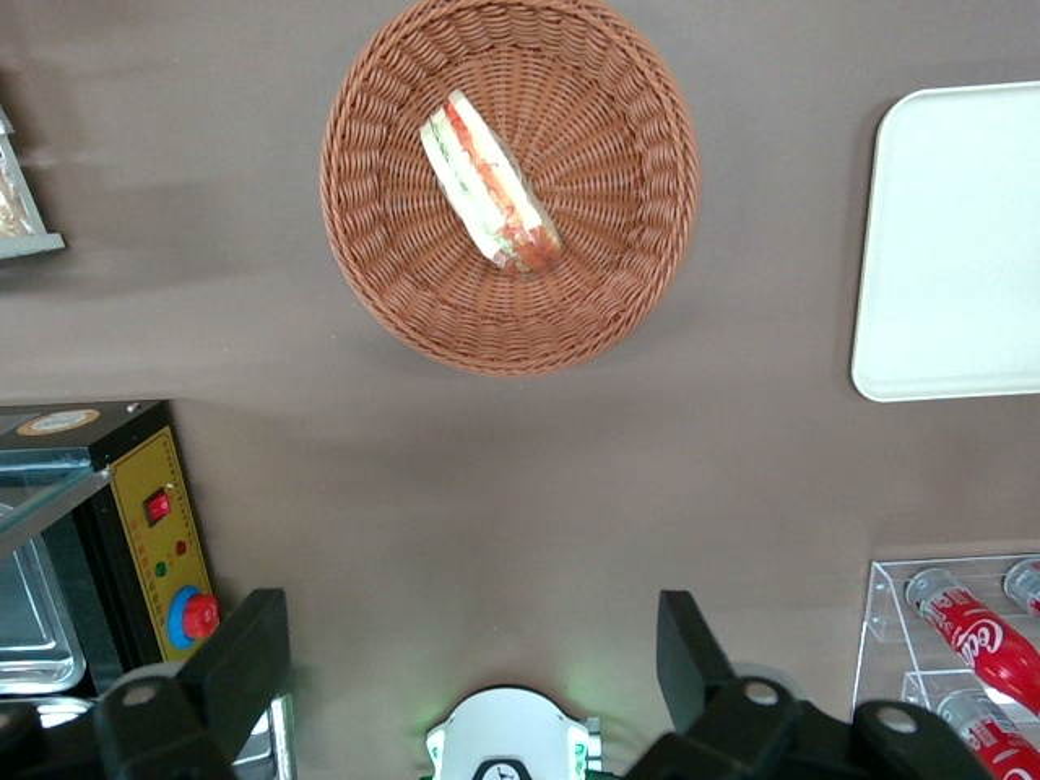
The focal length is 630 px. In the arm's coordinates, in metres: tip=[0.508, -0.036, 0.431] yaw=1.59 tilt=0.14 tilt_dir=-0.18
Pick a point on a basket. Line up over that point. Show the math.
Basket: pixel (390, 311)
Going straight down, the gripper lands at: (520, 319)
Error right in the image ≈ -0.107 m
Error up in the image ≈ 0.014 m
Image right, in the arm's axes = (cos(yaw), sin(yaw)) = (cos(1.59), sin(1.59)) = (-0.019, 1.000)
Image up, in the arm's axes = (-sin(yaw), cos(yaw)) = (-1.000, -0.019)
Move = error right × image right + error up × image up = -0.107 × (-0.019, 1.000) + 0.014 × (-1.000, -0.019) = (-0.012, -0.107) m
New position = tip + move = (0.508, -0.036) + (-0.012, -0.107) = (0.496, -0.143) m
Length of the move = √((-0.012)² + (-0.107)²) = 0.108 m
Lined up already (within 0.02 m)? 0.108 ≥ 0.02, so no
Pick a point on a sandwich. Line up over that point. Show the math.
Sandwich: pixel (488, 184)
Going straight down, the gripper lands at: (520, 319)
Error right in the image ≈ -0.019 m
Error up in the image ≈ 0.111 m
Image right, in the arm's axes = (cos(yaw), sin(yaw)) = (cos(1.59), sin(1.59)) = (-0.019, 1.000)
Image up, in the arm's axes = (-sin(yaw), cos(yaw)) = (-1.000, -0.019)
Move = error right × image right + error up × image up = -0.019 × (-0.019, 1.000) + 0.111 × (-1.000, -0.019) = (-0.111, -0.021) m
New position = tip + move = (0.508, -0.036) + (-0.111, -0.021) = (0.397, -0.057) m
Length of the move = √((-0.111)² + (-0.021)²) = 0.113 m
Lined up already (within 0.02 m)? 0.113 ≥ 0.02, so no
